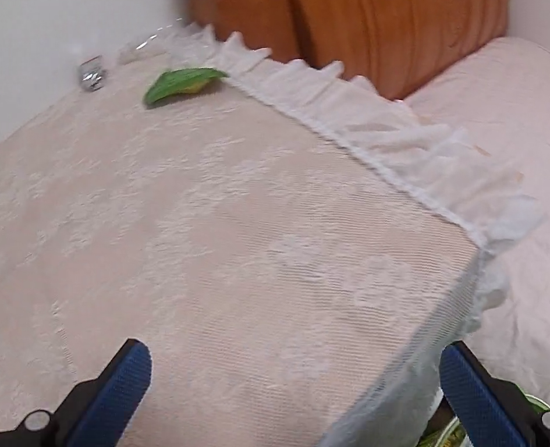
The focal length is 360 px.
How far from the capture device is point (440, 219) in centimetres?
26.3

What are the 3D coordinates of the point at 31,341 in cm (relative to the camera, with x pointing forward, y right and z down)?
(23.7, -20.5, 9.3)

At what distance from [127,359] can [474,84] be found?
1168 mm

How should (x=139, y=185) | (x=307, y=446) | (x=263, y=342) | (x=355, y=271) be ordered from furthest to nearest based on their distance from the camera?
(x=139, y=185), (x=355, y=271), (x=263, y=342), (x=307, y=446)

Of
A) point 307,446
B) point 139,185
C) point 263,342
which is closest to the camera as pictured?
point 307,446

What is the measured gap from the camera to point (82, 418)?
67 millimetres

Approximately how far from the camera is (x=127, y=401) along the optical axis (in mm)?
88

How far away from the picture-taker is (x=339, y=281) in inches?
9.51

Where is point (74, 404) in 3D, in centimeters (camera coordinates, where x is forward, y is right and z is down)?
(7.1, -5.1, 4.4)

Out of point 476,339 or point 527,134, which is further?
point 527,134

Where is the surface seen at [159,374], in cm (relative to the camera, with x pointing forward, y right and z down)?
(21.4, -7.8, 9.8)

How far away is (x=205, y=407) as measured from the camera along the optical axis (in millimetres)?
198

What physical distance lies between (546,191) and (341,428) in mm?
782

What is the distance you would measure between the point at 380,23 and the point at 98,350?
2.481 feet

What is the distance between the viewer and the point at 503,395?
2.72 inches

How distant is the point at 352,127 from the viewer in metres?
0.332

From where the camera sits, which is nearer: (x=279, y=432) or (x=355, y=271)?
(x=279, y=432)

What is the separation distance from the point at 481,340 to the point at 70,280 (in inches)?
23.53

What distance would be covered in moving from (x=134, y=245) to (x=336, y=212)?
0.168 metres

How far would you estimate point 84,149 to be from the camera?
0.384m

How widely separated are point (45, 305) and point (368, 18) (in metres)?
0.722

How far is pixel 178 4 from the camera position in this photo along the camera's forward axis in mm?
524
